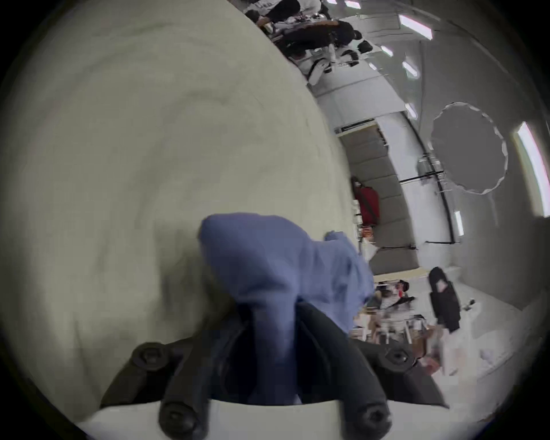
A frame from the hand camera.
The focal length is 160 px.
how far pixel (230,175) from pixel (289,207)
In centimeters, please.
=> 8.2 cm.
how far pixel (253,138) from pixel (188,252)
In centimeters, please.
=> 12.4 cm.
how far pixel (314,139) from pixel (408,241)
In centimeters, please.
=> 88.4 cm.
